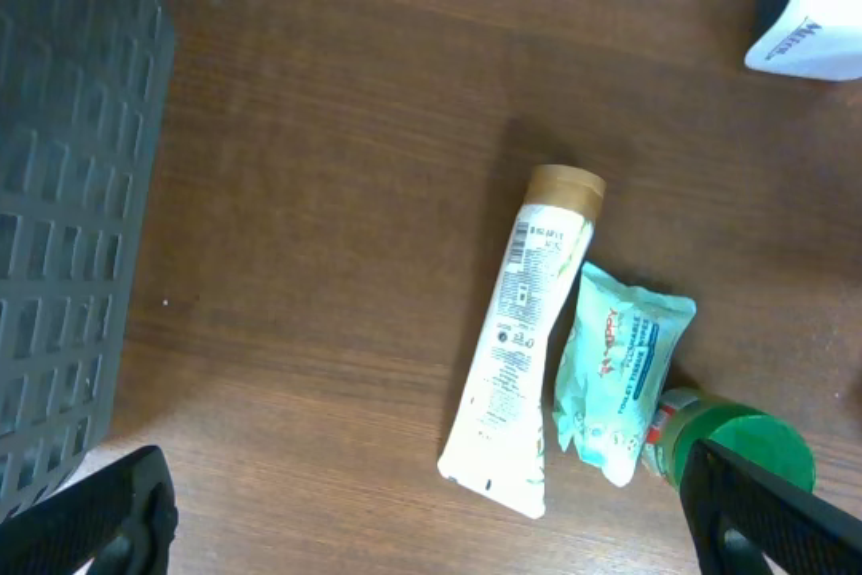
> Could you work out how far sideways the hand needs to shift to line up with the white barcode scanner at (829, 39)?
249 mm right
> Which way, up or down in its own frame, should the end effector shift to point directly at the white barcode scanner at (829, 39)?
up
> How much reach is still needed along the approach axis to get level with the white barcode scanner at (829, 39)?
286 mm
